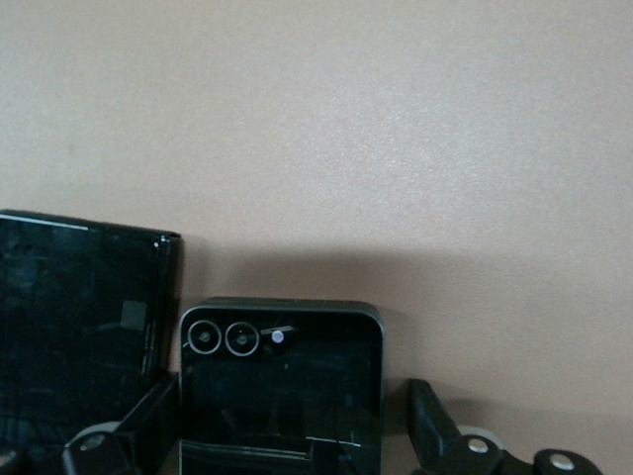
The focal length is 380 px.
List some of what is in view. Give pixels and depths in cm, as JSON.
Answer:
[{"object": "longer black phone", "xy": [80, 328], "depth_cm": 13.9}, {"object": "small black phone", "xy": [282, 391], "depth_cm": 12.8}]

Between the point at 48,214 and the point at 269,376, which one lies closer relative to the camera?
the point at 269,376

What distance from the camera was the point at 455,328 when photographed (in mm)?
138

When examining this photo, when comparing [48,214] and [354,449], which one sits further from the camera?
[48,214]

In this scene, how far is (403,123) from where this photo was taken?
13.6 centimetres

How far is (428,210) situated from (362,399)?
6.9 cm

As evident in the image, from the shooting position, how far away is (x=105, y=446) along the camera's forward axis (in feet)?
0.34

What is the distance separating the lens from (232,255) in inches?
5.67

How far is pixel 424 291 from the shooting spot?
13.8cm

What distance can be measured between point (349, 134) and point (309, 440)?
107 mm

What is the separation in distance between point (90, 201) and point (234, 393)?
0.09 m

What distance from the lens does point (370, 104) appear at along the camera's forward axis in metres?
0.14

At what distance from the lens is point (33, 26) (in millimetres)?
145

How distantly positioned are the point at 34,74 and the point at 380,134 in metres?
0.13

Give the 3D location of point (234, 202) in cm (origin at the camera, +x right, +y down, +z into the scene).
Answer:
(-3.2, -1.5, 14.3)

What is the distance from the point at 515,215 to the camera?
0.13 meters

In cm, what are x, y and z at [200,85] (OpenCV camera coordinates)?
(-4.4, -5.8, 14.1)
